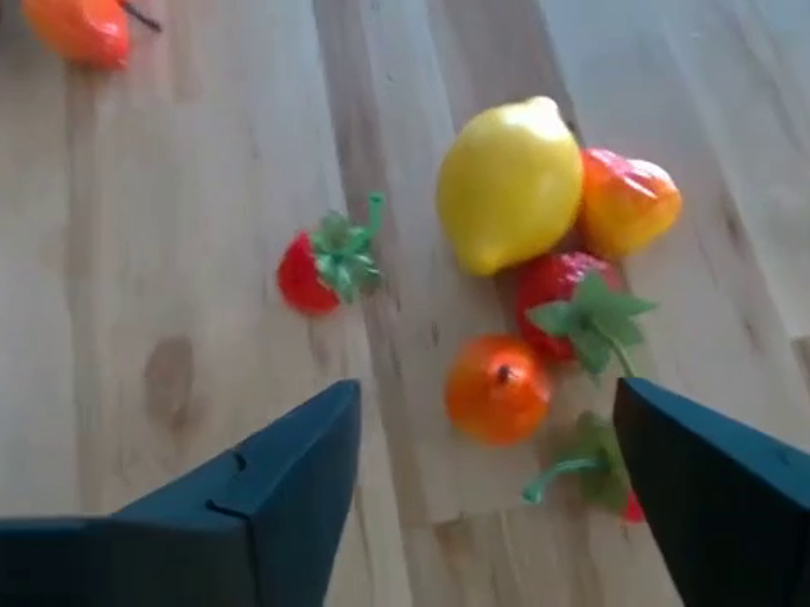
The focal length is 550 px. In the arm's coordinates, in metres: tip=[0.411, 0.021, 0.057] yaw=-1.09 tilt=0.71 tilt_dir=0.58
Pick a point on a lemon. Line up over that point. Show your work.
Lemon: at (512, 182)
Spot straight below the gripper: (497, 422)
Offset right in the picture ≈ 0.006 m
Offset up in the picture ≈ 0.063 m
Picture right, in the arm's axes = (cos(yaw), sin(yaw)) = (cos(-1.09), sin(-1.09)) = (0.462, -0.887)
Picture up, in the arm's axes = (-sin(yaw), cos(yaw)) = (0.887, 0.462)
Move = offset right × picture right + offset up × picture up = 0.006 × (0.462, -0.887) + 0.063 × (0.887, 0.462) = (0.059, 0.024) m
New position = tip + move = (0.411, 0.021) + (0.059, 0.024) = (0.470, 0.045) m
Distance to move = √(0.059² + 0.024²) = 0.064 m
Lined up to begin with (within 0.02 m)? 0.064 ≥ 0.02, so no
